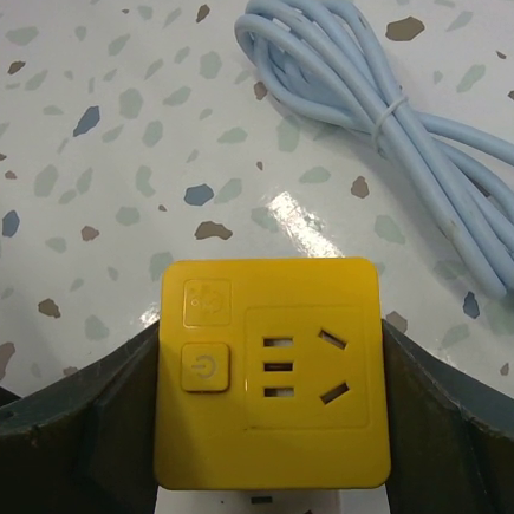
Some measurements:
Prompt: Set the gripper width for the yellow plug at (272, 401): how wide is it? Round it. Don't use digits.
Response: Six centimetres.

Prompt: Find the depth of the yellow plug at (272, 401). Round it. Don't use digits.
Response: Twelve centimetres.

